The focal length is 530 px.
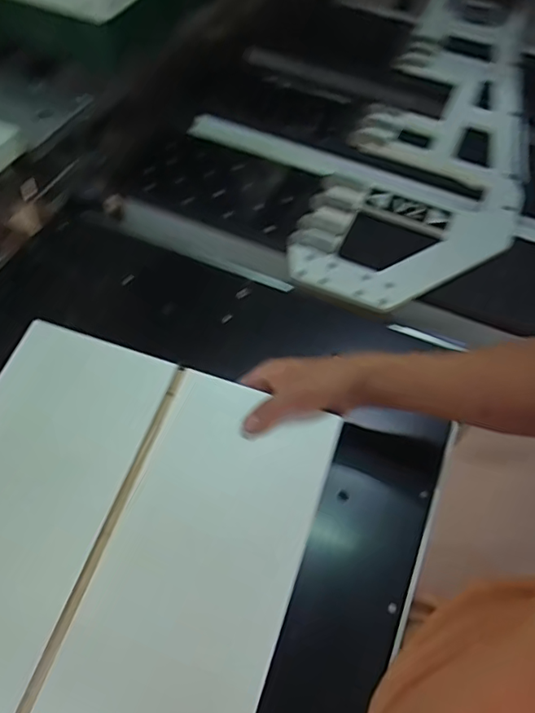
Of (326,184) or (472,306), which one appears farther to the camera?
(326,184)

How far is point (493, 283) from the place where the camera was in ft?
2.463

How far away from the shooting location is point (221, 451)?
0.559 m

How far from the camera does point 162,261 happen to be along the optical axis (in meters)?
0.791

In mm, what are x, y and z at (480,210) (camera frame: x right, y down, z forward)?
(319, -217, 828)

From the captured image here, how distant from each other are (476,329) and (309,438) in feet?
1.072

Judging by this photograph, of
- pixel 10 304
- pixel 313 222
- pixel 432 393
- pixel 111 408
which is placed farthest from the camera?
pixel 313 222

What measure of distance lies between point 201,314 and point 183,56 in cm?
78.7

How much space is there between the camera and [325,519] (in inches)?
22.09

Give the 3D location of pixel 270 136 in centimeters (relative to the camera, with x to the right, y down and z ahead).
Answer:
(0.4, -36.5, 91.8)

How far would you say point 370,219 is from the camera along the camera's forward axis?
2.651 feet

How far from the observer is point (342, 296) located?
28.13 inches

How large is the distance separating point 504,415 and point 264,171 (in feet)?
1.794

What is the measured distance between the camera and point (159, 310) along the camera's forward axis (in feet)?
2.578

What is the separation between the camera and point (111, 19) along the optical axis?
73.6 centimetres

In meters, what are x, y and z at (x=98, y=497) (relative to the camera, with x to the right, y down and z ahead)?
(-0.182, 0.151, 0.556)

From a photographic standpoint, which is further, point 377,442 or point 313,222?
point 313,222

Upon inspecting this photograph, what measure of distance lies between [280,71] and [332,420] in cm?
84.9

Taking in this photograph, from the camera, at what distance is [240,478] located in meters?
0.565

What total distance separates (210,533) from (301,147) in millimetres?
653

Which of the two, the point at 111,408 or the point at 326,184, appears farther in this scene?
the point at 326,184

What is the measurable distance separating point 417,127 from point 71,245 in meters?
0.609

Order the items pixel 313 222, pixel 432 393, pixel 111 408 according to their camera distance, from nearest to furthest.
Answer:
pixel 432 393 < pixel 111 408 < pixel 313 222
